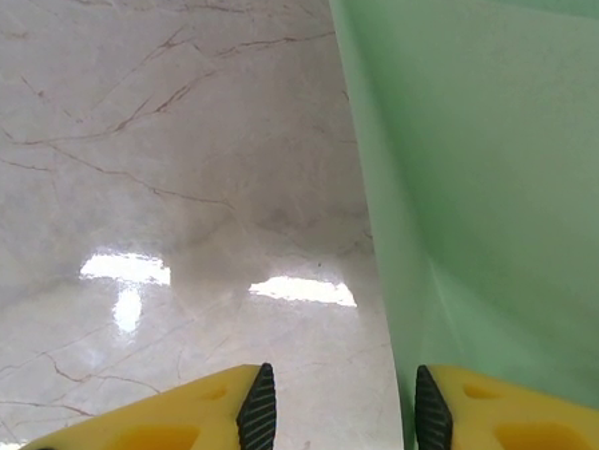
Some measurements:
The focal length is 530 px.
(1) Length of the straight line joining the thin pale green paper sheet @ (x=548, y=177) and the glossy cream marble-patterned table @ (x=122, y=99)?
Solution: approximately 0.090 m
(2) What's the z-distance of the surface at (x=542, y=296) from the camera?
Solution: approximately 0.124 m
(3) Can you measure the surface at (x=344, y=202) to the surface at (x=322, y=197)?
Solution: approximately 0.005 m
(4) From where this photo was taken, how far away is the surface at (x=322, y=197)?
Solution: approximately 0.112 m
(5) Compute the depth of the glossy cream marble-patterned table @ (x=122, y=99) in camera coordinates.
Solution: approximately 0.102 m
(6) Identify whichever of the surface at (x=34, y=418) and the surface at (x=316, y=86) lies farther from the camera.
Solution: the surface at (x=34, y=418)
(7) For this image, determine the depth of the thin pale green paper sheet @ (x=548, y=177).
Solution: approximately 0.111 m
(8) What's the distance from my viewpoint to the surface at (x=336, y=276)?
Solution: approximately 0.119 m
